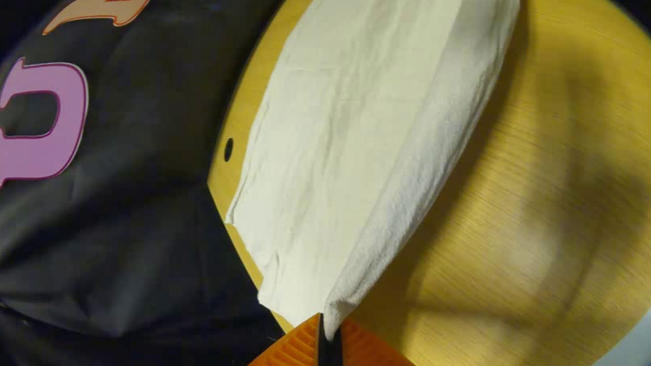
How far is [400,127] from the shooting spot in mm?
173

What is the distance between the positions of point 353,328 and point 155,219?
2.149 feet

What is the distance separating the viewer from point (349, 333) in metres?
0.103

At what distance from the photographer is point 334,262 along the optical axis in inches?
8.01

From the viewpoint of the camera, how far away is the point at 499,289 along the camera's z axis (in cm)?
10.2

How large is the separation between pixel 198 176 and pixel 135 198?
19.5cm

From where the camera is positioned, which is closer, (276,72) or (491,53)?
(491,53)

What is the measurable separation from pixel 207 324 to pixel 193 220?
32.1 centimetres

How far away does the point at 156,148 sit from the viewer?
20.98 inches

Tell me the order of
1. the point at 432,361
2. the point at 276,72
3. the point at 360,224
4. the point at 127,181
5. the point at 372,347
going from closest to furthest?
the point at 372,347, the point at 432,361, the point at 360,224, the point at 276,72, the point at 127,181

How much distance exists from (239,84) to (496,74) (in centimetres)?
57.8

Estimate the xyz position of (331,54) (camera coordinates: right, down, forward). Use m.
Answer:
(0.005, -0.166, 0.256)

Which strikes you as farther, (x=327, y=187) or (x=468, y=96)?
(x=327, y=187)

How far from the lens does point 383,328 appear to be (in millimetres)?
155

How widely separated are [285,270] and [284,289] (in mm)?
25

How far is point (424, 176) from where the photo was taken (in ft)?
0.401

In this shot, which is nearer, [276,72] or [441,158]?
[441,158]

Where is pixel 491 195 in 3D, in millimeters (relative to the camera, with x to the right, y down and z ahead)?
(90, 5, 119)

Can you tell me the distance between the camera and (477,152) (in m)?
0.129

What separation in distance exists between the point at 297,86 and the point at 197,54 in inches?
15.87

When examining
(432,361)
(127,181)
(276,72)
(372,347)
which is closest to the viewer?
(372,347)

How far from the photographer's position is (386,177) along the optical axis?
0.176 meters

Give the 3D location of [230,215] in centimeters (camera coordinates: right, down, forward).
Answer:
(-16.5, 6.1, 42.0)
